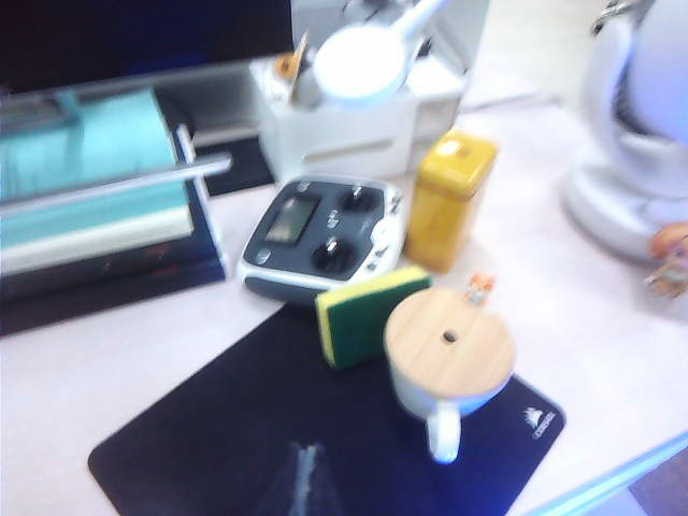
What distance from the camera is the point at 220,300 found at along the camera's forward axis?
50.9cm

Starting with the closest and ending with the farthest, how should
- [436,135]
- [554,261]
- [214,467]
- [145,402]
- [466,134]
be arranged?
[214,467] → [145,402] → [466,134] → [554,261] → [436,135]

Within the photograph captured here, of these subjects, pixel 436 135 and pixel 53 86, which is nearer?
pixel 53 86

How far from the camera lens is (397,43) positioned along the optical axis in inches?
14.17

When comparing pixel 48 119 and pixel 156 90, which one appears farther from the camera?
pixel 156 90

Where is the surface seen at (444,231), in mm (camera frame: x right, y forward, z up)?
(94, 500, 28)

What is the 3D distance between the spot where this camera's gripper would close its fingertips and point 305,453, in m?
0.34

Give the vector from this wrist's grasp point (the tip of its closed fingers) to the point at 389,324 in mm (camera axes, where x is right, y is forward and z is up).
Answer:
(39, 304, -15)

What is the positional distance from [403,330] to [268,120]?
33.2 centimetres

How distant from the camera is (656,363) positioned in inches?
19.15

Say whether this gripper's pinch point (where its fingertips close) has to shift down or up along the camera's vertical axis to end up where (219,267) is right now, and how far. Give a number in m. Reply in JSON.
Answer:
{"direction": "up", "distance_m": 0.030}

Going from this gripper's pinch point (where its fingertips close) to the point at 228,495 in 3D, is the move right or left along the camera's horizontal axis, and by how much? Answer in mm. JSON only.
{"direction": "left", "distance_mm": 88}

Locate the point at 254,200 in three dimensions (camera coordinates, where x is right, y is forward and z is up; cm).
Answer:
(-12.5, 61.6, 7.4)

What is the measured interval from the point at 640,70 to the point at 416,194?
25.2 centimetres

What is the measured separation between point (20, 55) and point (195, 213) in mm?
200

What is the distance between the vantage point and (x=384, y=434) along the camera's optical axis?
420mm

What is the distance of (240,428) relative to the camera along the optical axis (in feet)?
1.37

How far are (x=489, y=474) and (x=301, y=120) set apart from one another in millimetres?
396

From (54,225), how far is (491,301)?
1.440ft

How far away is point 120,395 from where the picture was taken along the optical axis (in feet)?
1.43

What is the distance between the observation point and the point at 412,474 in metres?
0.40

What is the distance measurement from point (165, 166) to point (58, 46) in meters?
0.13

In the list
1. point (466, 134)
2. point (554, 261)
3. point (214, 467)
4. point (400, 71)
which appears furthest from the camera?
point (554, 261)

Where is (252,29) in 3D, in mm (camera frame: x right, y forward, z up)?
(-96, 467, 219)

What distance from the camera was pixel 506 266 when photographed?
1.847ft

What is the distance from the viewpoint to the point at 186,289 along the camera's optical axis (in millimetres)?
514

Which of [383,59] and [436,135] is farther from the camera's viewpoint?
[436,135]
